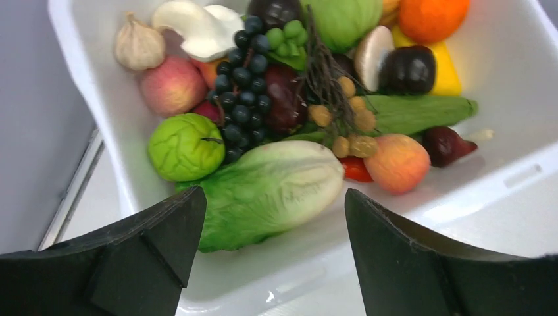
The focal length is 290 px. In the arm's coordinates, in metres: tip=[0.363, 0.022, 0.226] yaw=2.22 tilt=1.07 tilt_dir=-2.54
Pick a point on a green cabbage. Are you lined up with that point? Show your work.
Green cabbage: pixel (272, 190)
Going straight down, the gripper lands at: (268, 201)
Offset right in the picture ~ 0.003 m
Offset up in the picture ~ 0.010 m
Picture right, in the arm's axes = (cos(yaw), sin(yaw)) = (cos(2.22), sin(2.22)) = (-0.605, 0.797)
Picture up, in the arm's axes = (-sin(yaw), cos(yaw)) = (-0.797, -0.605)
Move = offset right * picture right + offset up * picture up = 0.003 * (-0.605, 0.797) + 0.010 * (-0.797, -0.605) = (-0.010, -0.004) m
Target = tip + move = (0.363, 0.022) + (-0.010, -0.004) = (0.353, 0.018) m
Distance to move = sqrt((-0.010)**2 + (-0.004)**2) = 0.011 m
Lined up (within 0.02 m)? 0.011 < 0.02, so yes
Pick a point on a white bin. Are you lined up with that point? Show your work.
White bin: pixel (247, 280)
Going straight down, the gripper lands at: (268, 201)
Offset right in the picture ~ -0.017 m
Offset up in the picture ~ -0.062 m
Picture right, in the arm's axes = (cos(yaw), sin(yaw)) = (cos(2.22), sin(2.22)) = (-0.605, 0.797)
Picture up, in the arm's axes = (-sin(yaw), cos(yaw)) = (-0.797, -0.605)
Move = offset right * picture right + offset up * picture up = -0.017 * (-0.605, 0.797) + (-0.062) * (-0.797, -0.605) = (0.060, 0.024) m
Target = tip + move = (0.363, 0.022) + (0.060, 0.024) = (0.423, 0.046) m
Distance to move = sqrt(0.060**2 + 0.024**2) = 0.065 m
Lined up (within 0.02 m)? 0.065 >= 0.02, so no
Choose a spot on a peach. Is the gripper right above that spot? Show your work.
Peach: pixel (398, 166)
Going straight down, the gripper lands at: (268, 201)
Offset right in the picture ~ 0.128 m
Offset up in the picture ~ 0.036 m
Picture right, in the arm's axes = (cos(yaw), sin(yaw)) = (cos(2.22), sin(2.22)) = (-0.605, 0.797)
Picture up, in the arm's axes = (-sin(yaw), cos(yaw)) = (-0.797, -0.605)
Move = offset right * picture right + offset up * picture up = 0.128 * (-0.605, 0.797) + 0.036 * (-0.797, -0.605) = (-0.106, 0.080) m
Target = tip + move = (0.363, 0.022) + (-0.106, 0.080) = (0.257, 0.102) m
Distance to move = sqrt((-0.106)**2 + 0.080**2) = 0.133 m
Lined up (within 0.02 m)? 0.133 >= 0.02, so no
